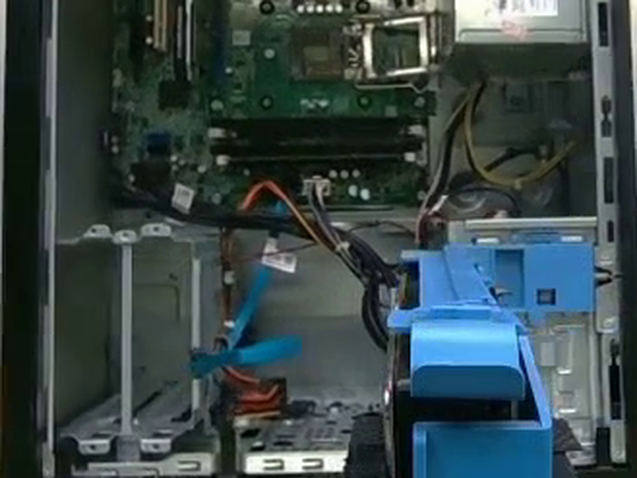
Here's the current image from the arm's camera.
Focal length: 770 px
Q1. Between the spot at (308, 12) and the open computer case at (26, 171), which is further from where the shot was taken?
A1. The spot at (308, 12)

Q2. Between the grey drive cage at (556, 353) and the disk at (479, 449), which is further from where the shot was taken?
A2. The grey drive cage

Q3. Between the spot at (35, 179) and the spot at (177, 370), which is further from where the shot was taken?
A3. The spot at (177, 370)

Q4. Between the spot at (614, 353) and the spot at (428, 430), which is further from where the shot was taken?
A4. The spot at (614, 353)

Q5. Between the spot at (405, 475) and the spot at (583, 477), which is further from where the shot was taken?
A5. The spot at (583, 477)

